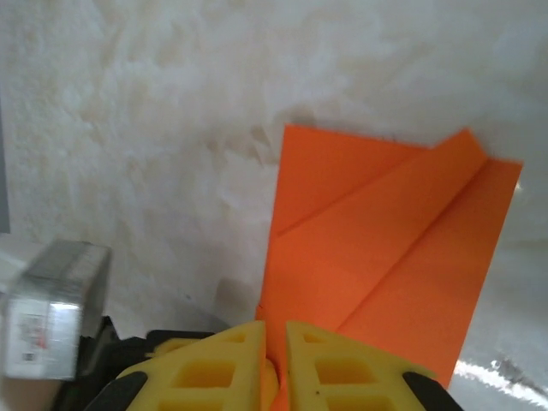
[request] How much distance separates the camera from the spot at (287, 199)?
(1) 28.1 cm
(2) 16.3 cm
[reply] 2
[request] How far do you reckon the spot at (482, 78) is from the spot at (437, 68)?
[reply] 1.5 cm
[request] I want to know how far the spot at (482, 78) is from the camera.
(1) 11.2 cm
(2) 18.2 cm
(3) 29.7 cm
[reply] 1
[request] How far back from the lens is the spot at (437, 68)?
(1) 12.0 cm
(2) 20.6 cm
(3) 35.4 cm
[reply] 1
[request] Which of these two is further from the camera: the spot at (387, 337), the spot at (473, 48)?
(1) the spot at (473, 48)
(2) the spot at (387, 337)
[reply] 2
[request] From the camera, how far is the spot at (435, 307)?
(1) 12.4 cm
(2) 4.3 cm
(3) 7.3 cm
[reply] 1
[request] Estimate how far from the lens the spot at (349, 127) is.
(1) 14.3 cm
(2) 21.0 cm
[reply] 1
